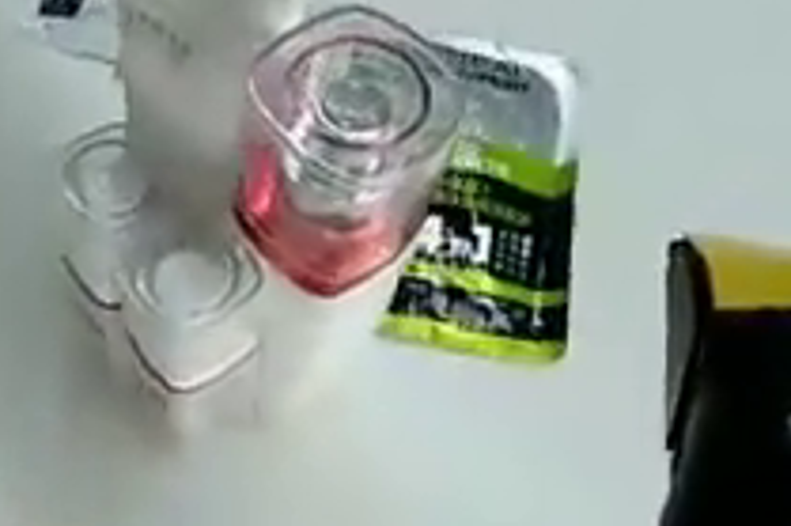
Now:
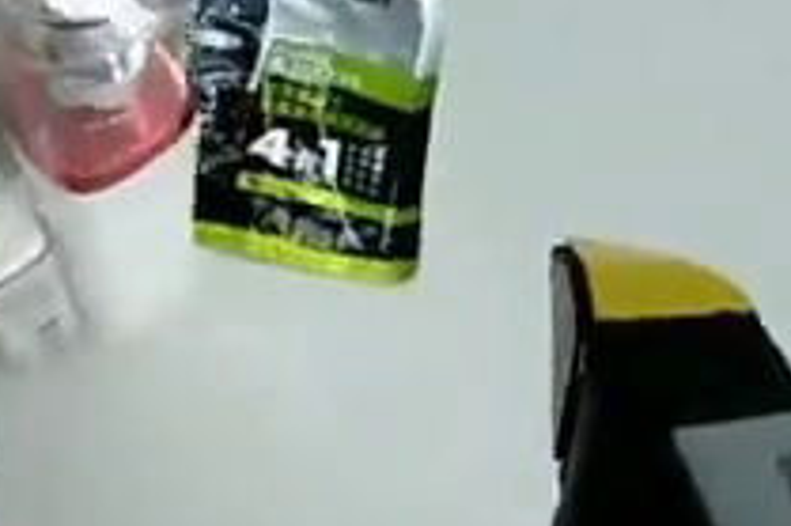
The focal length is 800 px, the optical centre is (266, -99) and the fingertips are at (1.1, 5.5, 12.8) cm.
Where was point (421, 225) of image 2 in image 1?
[568, 307]
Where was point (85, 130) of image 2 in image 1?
[332, 238]
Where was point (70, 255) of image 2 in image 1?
[270, 349]
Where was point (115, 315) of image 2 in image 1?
[283, 398]
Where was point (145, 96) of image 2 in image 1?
[394, 206]
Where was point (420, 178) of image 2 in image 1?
[566, 262]
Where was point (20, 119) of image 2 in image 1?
[260, 226]
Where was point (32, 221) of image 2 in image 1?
[248, 320]
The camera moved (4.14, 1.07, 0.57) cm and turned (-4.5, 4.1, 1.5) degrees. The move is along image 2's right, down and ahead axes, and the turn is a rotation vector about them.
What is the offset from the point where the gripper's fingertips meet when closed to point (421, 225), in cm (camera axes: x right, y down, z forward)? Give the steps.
In image 1: (568, 307)
Lens distortion: too large to triangulate
Depth by eye ~ 27.7 cm
Right of the camera ~ 5.8 cm
Down from the camera ~ 12.1 cm
Offset = (right, down, depth) - fingertips = (5.8, 12.1, 27.7) - (1.1, 5.5, 12.8) = (4.7, 6.6, 14.9) cm
If I closed now, would that point be between the fingertips? no
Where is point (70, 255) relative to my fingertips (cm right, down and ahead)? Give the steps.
In image 1: (270, 349)
Lens distortion: too large to triangulate
Depth by eye ~ 18.7 cm
Right of the camera ~ -5.1 cm
Down from the camera ~ 9.1 cm
Offset = (right, down, depth) - fingertips = (-5.1, 9.1, 18.7) - (1.1, 5.5, 12.8) = (-6.2, 3.6, 5.9) cm
If I closed now, would that point be between the fingertips? no
